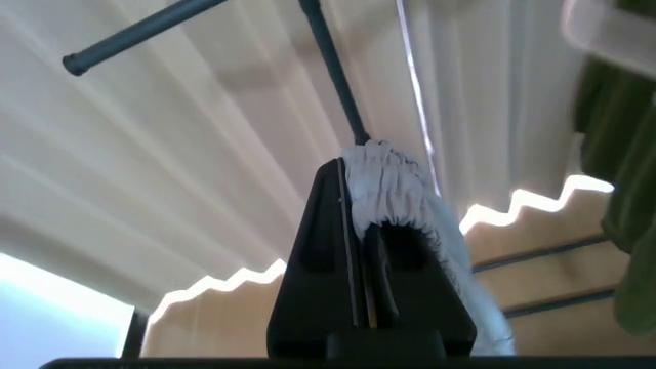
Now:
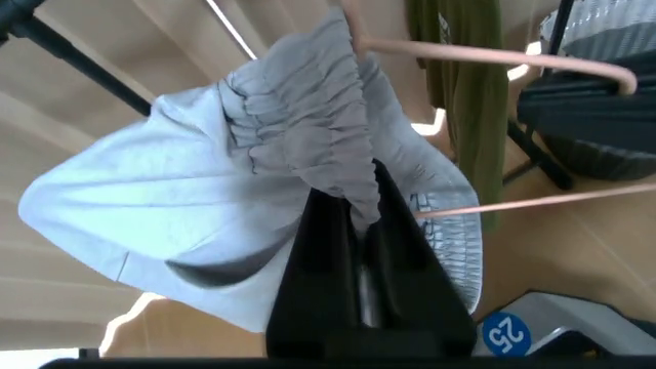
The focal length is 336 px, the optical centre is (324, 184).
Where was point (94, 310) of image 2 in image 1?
[162, 276]
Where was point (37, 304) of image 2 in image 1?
[123, 253]
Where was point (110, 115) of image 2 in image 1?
[263, 95]
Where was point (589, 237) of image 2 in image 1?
out of view
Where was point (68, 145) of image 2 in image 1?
[217, 112]
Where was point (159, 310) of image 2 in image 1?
[215, 297]
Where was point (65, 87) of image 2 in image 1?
[240, 59]
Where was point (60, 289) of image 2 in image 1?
[146, 246]
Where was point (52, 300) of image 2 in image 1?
[135, 254]
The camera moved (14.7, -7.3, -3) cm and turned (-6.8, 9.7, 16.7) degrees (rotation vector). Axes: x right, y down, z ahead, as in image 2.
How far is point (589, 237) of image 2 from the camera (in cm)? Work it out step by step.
In image 1: out of view, so can't triangulate
Estimated depth ≈ 104.7 cm
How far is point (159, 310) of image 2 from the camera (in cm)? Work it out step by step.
In image 1: (215, 297)
Lens distortion: small
With the camera's turn undone = (215, 297) rotated by (6.8, -9.7, -16.7) degrees = (188, 295)
Parallax in x = 188 - 159 = 29 px
Pixels from centre = 188 - 324 = -136 px
Depth = (focal length * move right - pixels from centre * move ahead) / parallax = (336 * 14.7 - (-136) * (-3)) / 29 = (4939.2 - 408) / 29 = 4531.2 / 29 = 156.2 cm
